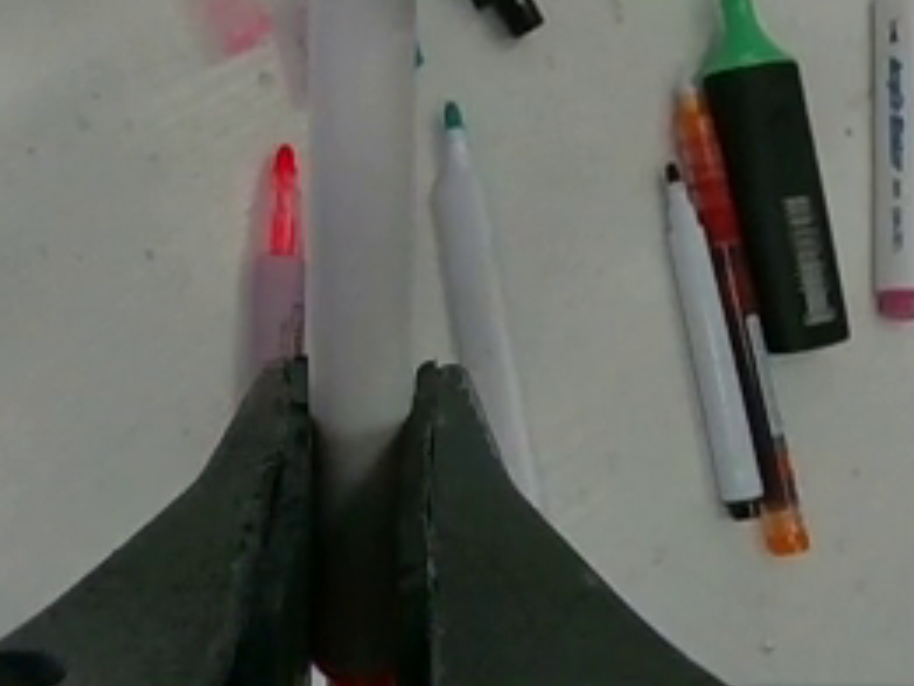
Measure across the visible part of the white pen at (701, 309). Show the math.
Physical span ≈ 8.8 cm
Edges: (671, 166), (746, 518)
Apparent span = √((746 − 671)² + (518 − 166)²) = 360 px
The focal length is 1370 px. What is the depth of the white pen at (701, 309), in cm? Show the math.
Depth = focal length × physical span ÷ apparent span = 1370 × 8.8 ÷ 360 = 33.5 cm
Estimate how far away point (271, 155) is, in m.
0.303
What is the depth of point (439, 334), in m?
0.311
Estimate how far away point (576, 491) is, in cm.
31.8
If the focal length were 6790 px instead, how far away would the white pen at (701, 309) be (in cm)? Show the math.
Depth = focal length × physical span ÷ apparent span = 6790 × 8.8 ÷ 360 = 166.0 cm
